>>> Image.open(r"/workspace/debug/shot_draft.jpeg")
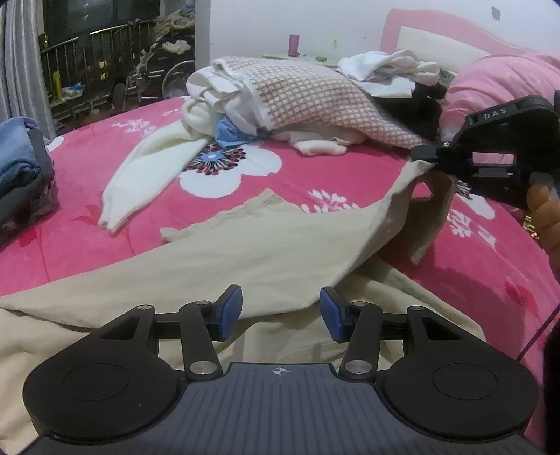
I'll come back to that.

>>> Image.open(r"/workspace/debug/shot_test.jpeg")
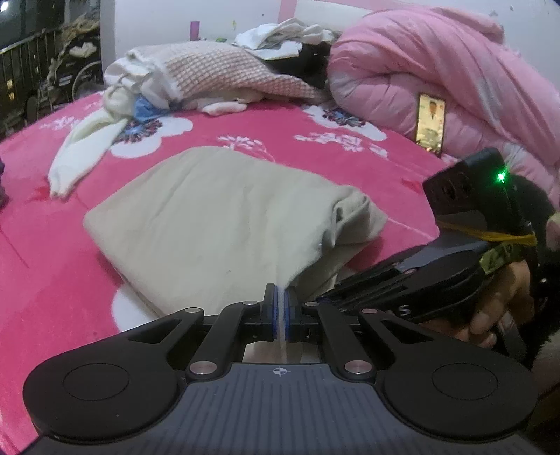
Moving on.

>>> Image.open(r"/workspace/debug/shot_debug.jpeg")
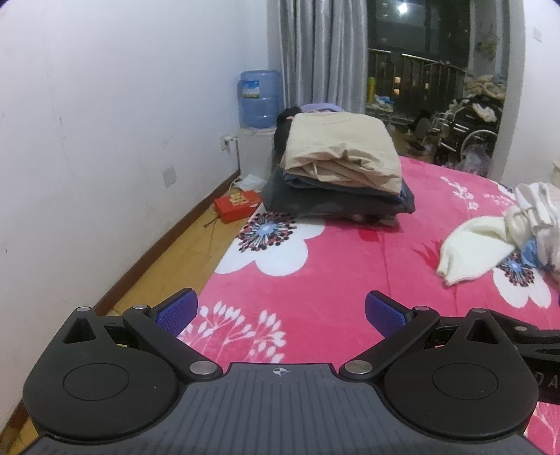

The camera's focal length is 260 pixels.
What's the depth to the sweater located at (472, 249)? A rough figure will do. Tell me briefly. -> The depth of the sweater located at (472, 249) is 44 cm.
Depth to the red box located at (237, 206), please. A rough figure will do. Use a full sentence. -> From the viewpoint of this photo, the red box located at (237, 206) is 140 cm away.
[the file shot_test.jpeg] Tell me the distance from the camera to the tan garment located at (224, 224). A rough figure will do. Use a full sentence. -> The z-distance from the camera to the tan garment located at (224, 224) is 23 cm.
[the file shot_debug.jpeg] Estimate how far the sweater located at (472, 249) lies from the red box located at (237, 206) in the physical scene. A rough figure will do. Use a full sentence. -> distance from the red box located at (237, 206) to the sweater located at (472, 249) is roughly 116 cm
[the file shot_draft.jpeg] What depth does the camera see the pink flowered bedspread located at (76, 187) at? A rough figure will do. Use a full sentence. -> The camera's distance to the pink flowered bedspread located at (76, 187) comes out to 37 cm.
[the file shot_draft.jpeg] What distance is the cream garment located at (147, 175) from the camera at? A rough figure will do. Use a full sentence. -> Measured from the camera, the cream garment located at (147, 175) is 38 cm away.
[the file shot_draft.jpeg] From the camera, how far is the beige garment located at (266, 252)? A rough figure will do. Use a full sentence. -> From the lens, the beige garment located at (266, 252) is about 26 cm away.
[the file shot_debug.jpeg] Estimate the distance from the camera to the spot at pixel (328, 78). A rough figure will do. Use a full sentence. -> The camera sees the spot at pixel (328, 78) at a depth of 144 cm.
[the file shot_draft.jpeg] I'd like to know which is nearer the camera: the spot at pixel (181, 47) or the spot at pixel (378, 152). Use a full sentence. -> Weighing the spot at pixel (181, 47) against the spot at pixel (378, 152) for camera distance, the nearer is the spot at pixel (378, 152).
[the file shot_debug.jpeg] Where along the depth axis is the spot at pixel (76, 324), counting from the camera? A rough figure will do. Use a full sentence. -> The range from the camera to the spot at pixel (76, 324) is 7 cm.
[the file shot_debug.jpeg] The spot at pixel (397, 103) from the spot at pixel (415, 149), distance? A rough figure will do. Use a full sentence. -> The spot at pixel (397, 103) and the spot at pixel (415, 149) are 101 cm apart.
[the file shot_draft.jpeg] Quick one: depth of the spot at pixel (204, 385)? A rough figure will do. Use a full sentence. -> The camera is separated from the spot at pixel (204, 385) by 6 cm.
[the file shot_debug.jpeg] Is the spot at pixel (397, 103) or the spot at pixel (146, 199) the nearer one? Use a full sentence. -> From the camera's viewpoint, the closer of the spot at pixel (397, 103) and the spot at pixel (146, 199) is the spot at pixel (146, 199).
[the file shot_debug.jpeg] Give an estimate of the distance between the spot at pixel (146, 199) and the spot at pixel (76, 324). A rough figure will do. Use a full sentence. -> The estimated distance from the spot at pixel (76, 324) to the spot at pixel (146, 199) is 112 cm.
